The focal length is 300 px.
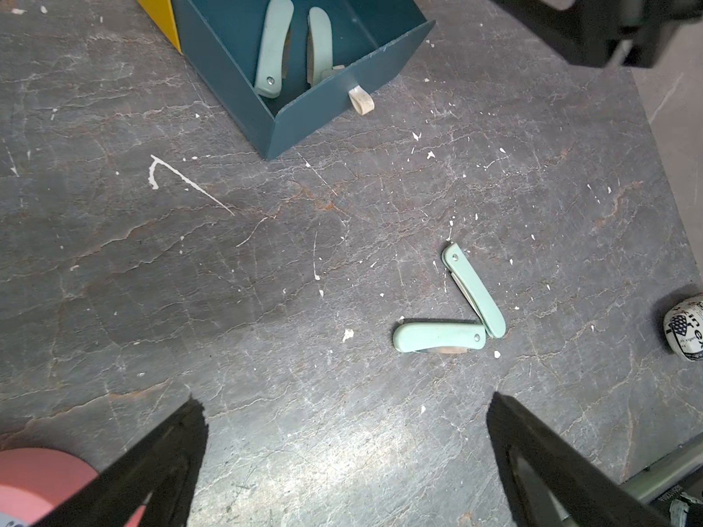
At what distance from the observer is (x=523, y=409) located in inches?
3.36

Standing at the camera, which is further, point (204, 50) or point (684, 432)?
point (684, 432)

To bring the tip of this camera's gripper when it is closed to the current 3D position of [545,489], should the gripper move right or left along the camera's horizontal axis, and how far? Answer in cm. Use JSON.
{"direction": "right", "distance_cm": 5.4}

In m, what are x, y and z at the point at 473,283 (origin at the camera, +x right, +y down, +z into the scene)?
(0.120, 0.018, 0.292)

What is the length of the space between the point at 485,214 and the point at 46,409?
0.382m

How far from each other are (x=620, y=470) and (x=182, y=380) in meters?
0.448

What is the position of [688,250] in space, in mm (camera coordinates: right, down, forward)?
(543, -19, 478)

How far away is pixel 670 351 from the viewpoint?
406 millimetres

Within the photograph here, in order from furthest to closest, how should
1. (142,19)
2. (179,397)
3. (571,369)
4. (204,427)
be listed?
(571,369) > (142,19) > (179,397) > (204,427)

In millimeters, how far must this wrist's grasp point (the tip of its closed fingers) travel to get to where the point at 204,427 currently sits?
48

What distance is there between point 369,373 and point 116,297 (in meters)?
0.188

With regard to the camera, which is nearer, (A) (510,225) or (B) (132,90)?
(B) (132,90)

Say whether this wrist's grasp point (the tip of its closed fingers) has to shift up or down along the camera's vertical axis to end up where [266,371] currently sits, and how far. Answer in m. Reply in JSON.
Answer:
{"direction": "down", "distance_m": 0.026}

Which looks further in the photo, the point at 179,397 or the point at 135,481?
the point at 179,397

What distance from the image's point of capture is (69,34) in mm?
206

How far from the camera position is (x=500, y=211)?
1.101ft

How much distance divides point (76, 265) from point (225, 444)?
0.145 m

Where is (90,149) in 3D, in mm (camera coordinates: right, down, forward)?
(-181, -74, 200)

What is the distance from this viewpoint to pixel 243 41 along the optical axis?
9.92 inches

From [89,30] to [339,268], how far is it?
25.2 cm

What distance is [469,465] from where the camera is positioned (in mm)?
265

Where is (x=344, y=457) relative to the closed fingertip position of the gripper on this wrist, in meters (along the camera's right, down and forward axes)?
(-0.005, 0.090, 0.130)

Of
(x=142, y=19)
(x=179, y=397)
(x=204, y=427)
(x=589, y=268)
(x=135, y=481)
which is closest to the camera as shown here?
(x=135, y=481)

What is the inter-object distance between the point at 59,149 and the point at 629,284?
613 millimetres

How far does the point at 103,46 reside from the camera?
0.213 meters

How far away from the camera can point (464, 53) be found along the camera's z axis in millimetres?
364

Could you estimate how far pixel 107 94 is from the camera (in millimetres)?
209
